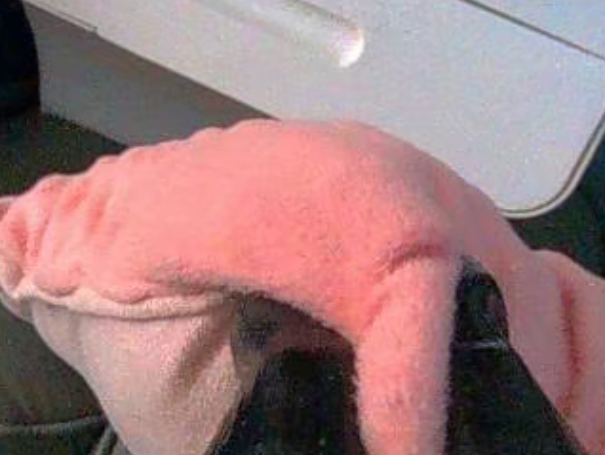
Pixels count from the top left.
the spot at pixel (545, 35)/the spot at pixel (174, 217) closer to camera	the spot at pixel (174, 217)
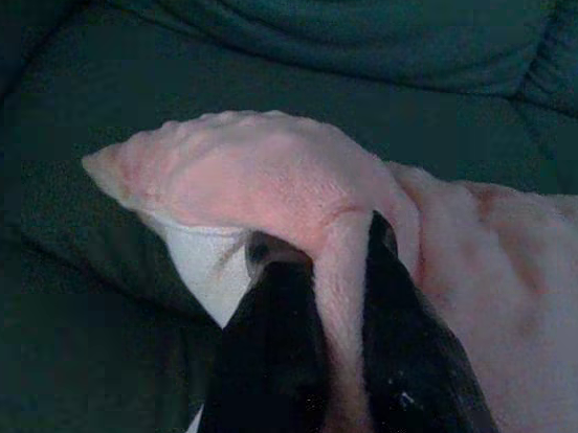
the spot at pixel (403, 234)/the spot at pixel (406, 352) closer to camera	the spot at pixel (406, 352)
